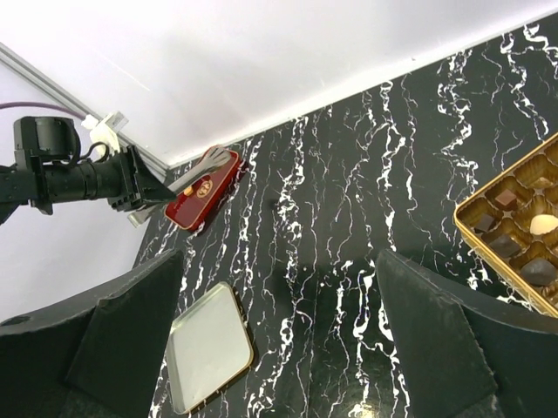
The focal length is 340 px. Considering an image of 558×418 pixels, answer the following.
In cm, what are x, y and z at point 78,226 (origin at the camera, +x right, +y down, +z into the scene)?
(-54.0, 3.7, 89.9)

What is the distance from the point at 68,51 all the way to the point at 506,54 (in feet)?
3.052

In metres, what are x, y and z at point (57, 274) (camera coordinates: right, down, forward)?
(-0.556, 0.153, 0.834)

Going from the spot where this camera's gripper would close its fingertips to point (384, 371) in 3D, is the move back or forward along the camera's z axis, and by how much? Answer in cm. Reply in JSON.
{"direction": "forward", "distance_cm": 30.2}

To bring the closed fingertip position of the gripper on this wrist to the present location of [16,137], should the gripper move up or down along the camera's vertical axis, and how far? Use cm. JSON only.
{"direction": "up", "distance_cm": 12.2}

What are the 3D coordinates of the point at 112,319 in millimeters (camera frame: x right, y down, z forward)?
(-45, 28, 89)

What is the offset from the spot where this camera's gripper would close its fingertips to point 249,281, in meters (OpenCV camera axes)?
(-0.062, 0.115, 0.518)

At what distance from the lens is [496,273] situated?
43.3cm

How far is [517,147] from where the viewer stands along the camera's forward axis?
498 millimetres

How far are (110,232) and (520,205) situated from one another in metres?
0.962

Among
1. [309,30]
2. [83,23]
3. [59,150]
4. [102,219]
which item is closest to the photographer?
[59,150]

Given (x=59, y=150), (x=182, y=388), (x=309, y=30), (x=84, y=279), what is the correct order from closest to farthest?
(x=59, y=150)
(x=182, y=388)
(x=309, y=30)
(x=84, y=279)

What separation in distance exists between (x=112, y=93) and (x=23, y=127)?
1.660 feet

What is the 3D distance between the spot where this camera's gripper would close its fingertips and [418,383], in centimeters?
7.1

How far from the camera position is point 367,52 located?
715 mm

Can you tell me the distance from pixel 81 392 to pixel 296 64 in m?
0.781

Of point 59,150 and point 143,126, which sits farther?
point 143,126

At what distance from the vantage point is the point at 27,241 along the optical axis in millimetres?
795

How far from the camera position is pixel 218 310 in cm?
67.1

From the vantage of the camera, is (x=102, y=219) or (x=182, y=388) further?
(x=102, y=219)

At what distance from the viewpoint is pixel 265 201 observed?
0.758 metres

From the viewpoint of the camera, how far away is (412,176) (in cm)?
57.6

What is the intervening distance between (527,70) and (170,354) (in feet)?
2.706

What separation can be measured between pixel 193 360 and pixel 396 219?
1.492 feet

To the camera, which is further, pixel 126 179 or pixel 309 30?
pixel 309 30

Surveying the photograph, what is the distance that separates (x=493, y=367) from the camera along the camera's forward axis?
67 millimetres

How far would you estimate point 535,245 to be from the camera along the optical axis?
15.90 inches
